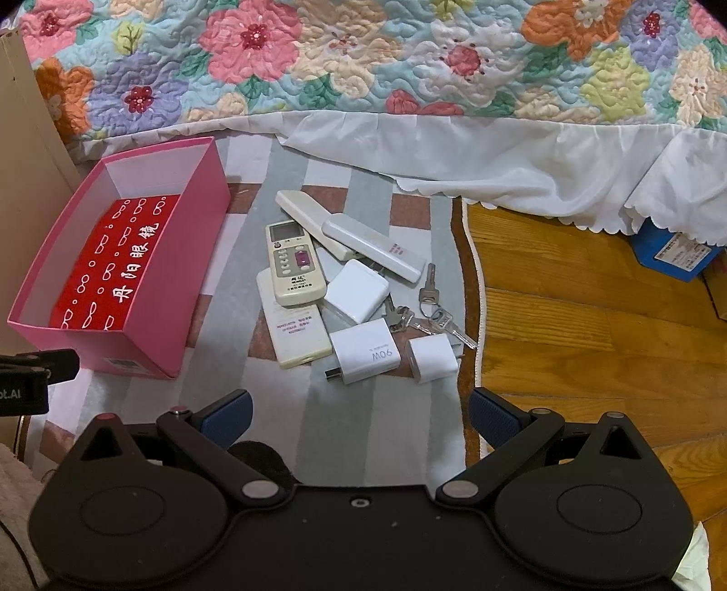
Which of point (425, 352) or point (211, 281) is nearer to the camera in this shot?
point (425, 352)

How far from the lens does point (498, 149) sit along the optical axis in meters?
0.383

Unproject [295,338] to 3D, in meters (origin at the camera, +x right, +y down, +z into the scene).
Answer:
(-0.059, 0.018, 0.315)

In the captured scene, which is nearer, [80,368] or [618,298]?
[80,368]

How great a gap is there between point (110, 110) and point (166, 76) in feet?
0.324

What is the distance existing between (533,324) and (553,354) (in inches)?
1.66

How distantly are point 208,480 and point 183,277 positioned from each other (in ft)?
1.023

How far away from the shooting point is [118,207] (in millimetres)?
404

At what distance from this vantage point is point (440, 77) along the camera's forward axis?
12.24 inches

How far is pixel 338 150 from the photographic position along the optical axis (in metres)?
0.438

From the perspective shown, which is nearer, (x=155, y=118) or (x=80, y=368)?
(x=80, y=368)

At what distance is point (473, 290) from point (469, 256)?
0.171 ft

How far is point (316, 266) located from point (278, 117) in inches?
10.39

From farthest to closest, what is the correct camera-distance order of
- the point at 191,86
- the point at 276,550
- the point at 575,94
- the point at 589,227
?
1. the point at 589,227
2. the point at 191,86
3. the point at 575,94
4. the point at 276,550

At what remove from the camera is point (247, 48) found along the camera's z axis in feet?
1.092

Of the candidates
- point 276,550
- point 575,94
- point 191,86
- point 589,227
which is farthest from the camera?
point 589,227

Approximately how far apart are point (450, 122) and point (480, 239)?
0.521ft

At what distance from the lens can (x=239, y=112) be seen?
402 mm

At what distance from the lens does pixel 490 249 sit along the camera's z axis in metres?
0.408

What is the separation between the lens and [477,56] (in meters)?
0.271

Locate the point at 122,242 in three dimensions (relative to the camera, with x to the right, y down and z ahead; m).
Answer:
(-0.319, -0.104, 0.372)

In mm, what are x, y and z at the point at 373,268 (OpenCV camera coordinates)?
(16, -53, 351)

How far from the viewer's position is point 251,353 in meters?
0.326
